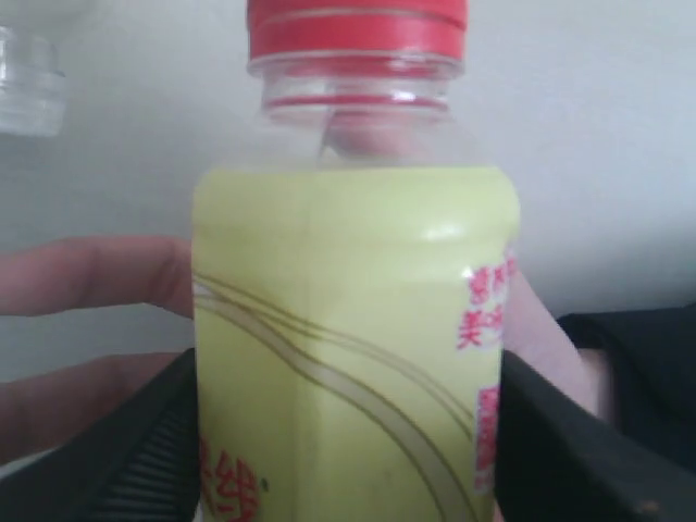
Input: Need to know if point <129, 17> is further from the camera than point <172, 400>. Reply YES or NO.
Output: YES
Input: How much distance separates the camera from the yellow bottle at <352, 325>? Answer in millimeters. Number only.
Output: 81
Input: Give me the difference in range between point <521, 362> and point <325, 497>, the first being farther. Answer in millimeters. Number only.
Output: 22
Input: Estimate the distance between the camera and point <143, 59>. Answer in millimeters. Number only.
Output: 190
Input: which of point <209, 145> and point <406, 404> does the camera see from farther away
Output: point <209, 145>
